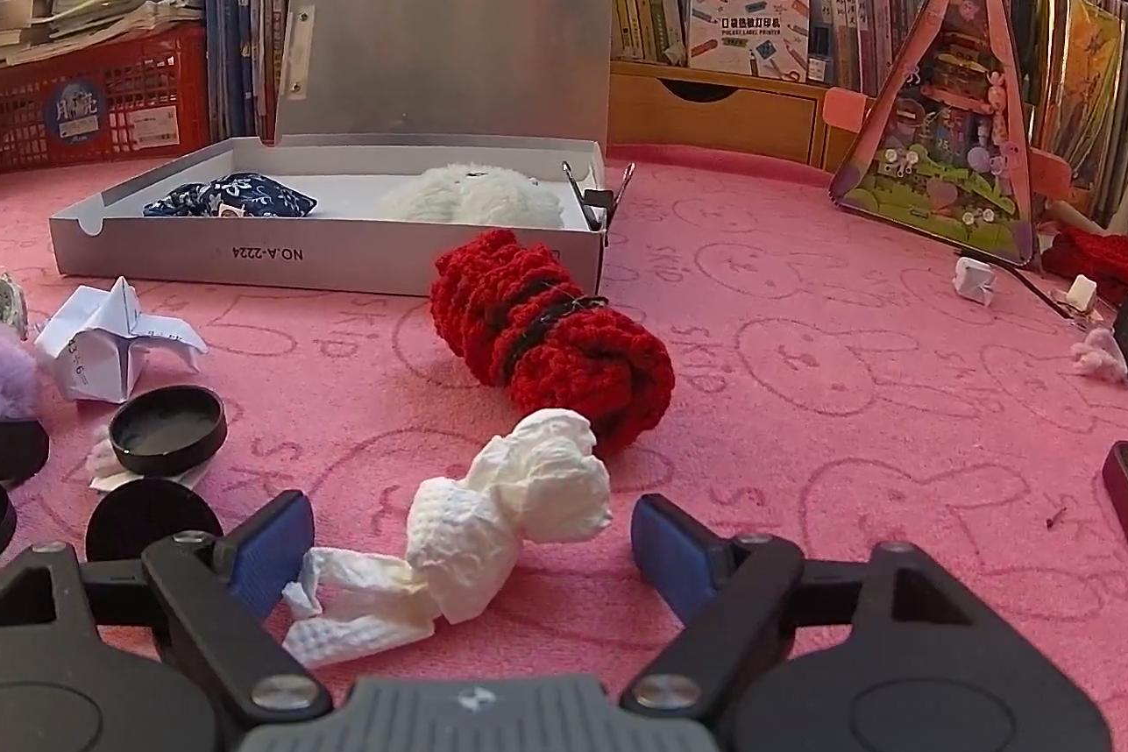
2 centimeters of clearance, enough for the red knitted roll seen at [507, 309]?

nope

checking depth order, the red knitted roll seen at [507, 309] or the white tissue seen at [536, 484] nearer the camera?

white tissue

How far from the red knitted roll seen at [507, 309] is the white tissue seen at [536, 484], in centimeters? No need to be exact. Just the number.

9

